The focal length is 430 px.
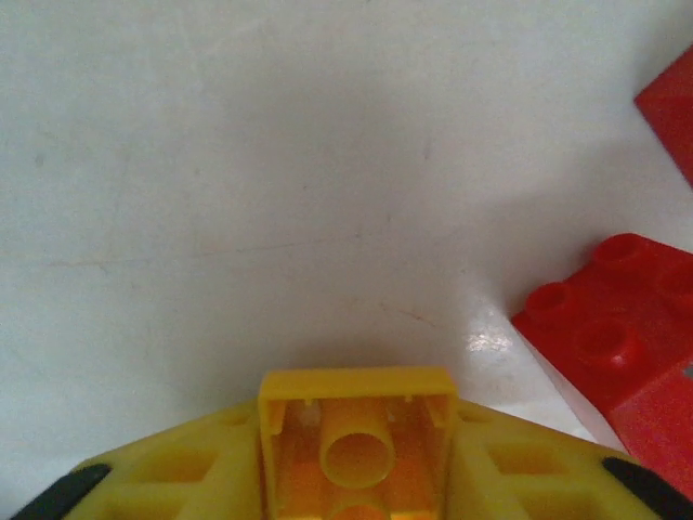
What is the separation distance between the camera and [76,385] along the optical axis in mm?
88

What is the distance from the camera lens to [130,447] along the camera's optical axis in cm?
6.9

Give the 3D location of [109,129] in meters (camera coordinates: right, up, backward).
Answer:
(-0.041, 0.023, -0.073)

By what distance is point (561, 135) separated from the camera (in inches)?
3.21

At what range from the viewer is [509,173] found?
0.272 feet

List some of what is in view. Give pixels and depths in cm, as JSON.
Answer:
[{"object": "yellow brick", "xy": [357, 433], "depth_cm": 7.7}]

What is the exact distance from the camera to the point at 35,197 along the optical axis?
76 mm

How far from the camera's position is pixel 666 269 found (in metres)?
0.070

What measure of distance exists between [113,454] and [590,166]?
10.0 cm

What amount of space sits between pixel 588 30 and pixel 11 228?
0.363 ft

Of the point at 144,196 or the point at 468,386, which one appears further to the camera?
the point at 468,386

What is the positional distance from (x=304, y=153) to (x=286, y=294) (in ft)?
0.092

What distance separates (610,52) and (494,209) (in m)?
0.035

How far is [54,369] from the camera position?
0.284ft

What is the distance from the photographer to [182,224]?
0.080m

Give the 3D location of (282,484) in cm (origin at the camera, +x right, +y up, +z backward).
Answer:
(-1.2, -4.0, -7.6)

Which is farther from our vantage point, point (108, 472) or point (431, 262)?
point (431, 262)
